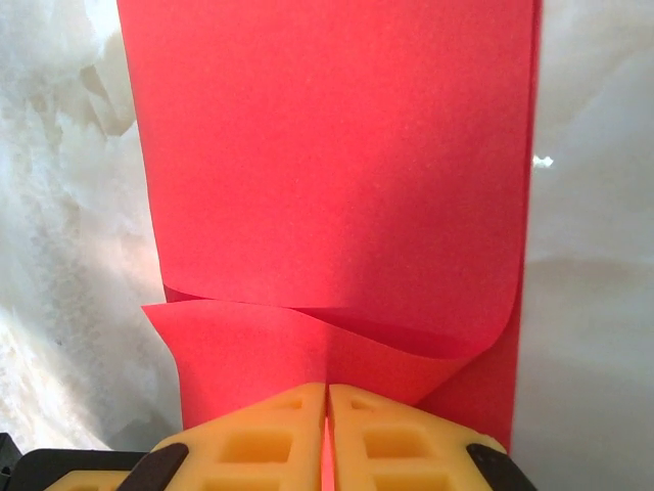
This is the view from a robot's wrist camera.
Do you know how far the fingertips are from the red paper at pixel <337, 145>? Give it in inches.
2.3 inches
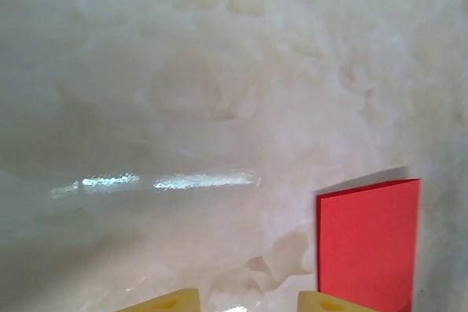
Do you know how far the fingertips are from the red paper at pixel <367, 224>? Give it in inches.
4.9 inches
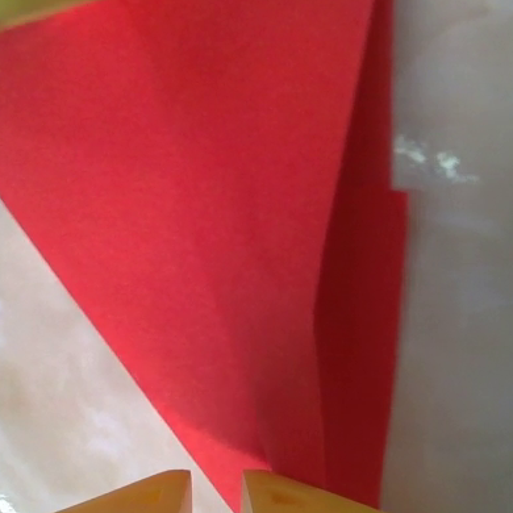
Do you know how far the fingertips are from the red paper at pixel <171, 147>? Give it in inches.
2.5 inches
